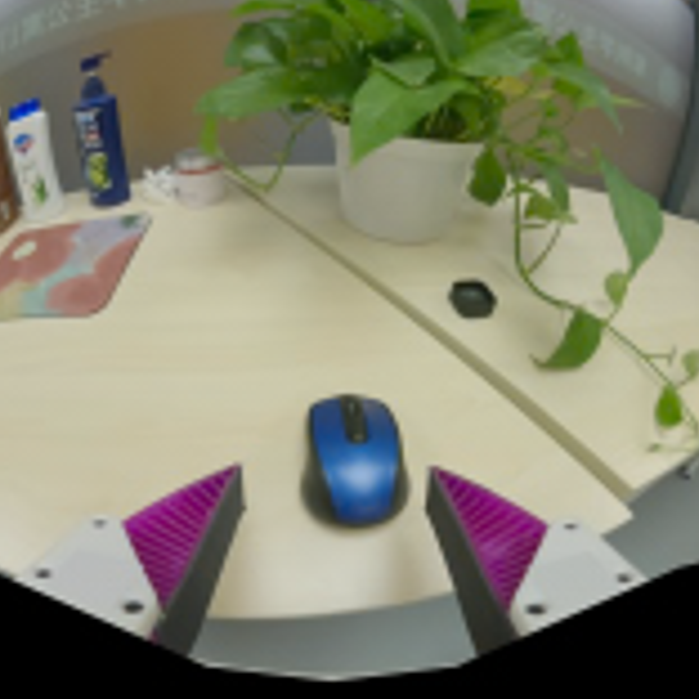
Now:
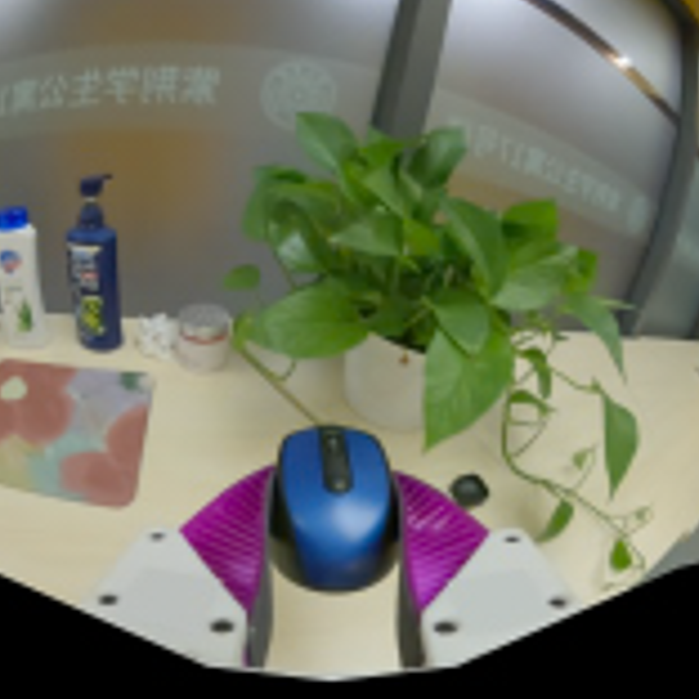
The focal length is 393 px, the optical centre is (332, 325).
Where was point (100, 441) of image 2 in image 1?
[89, 267]
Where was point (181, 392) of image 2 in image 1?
[176, 222]
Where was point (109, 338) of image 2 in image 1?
[116, 193]
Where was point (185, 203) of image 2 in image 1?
[190, 74]
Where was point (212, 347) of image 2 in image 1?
[207, 177]
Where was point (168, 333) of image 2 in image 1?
[171, 180]
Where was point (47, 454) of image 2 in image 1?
[40, 286]
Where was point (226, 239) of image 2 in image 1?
hidden
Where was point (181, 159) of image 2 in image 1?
[181, 37]
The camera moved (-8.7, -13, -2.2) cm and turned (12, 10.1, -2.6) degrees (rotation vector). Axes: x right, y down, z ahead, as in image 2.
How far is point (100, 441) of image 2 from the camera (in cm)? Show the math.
In image 1: (89, 267)
Lens distortion: too large to triangulate
Estimated depth ≈ 35.8 cm
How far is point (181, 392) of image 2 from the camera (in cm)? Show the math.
In image 1: (176, 222)
Lens distortion: too large to triangulate
Estimated depth ≈ 46.2 cm
